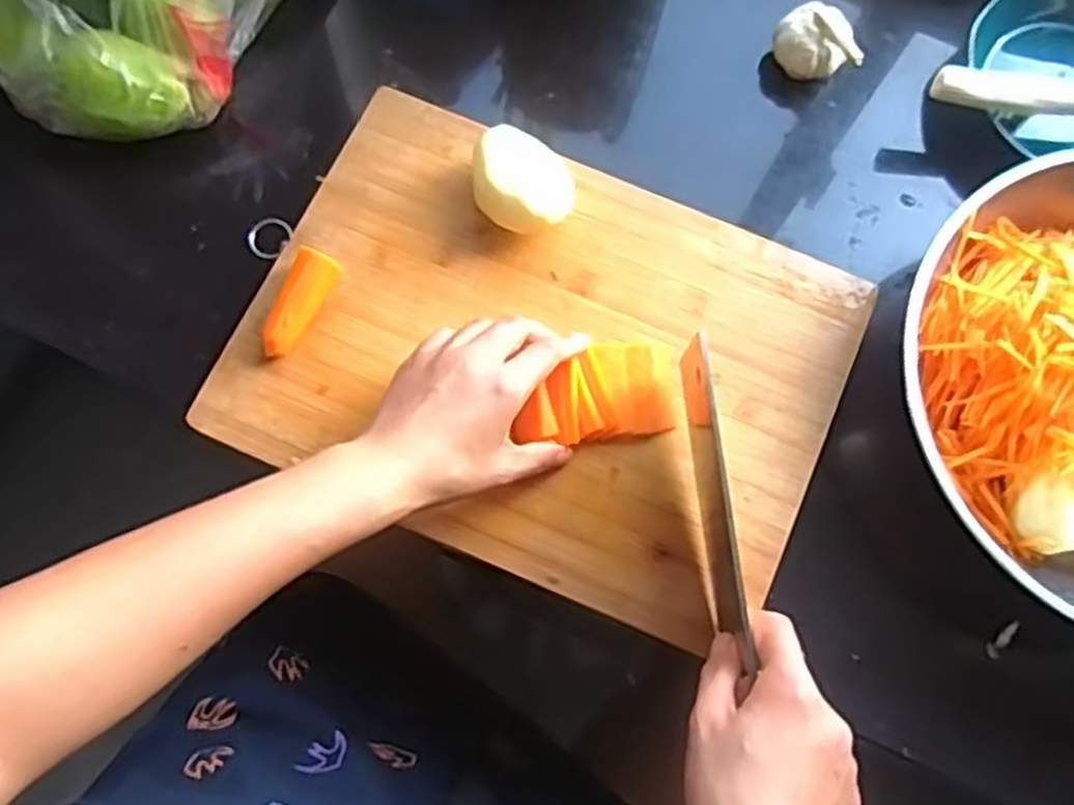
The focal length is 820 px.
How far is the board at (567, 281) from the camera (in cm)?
52.9
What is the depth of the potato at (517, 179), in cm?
54.5
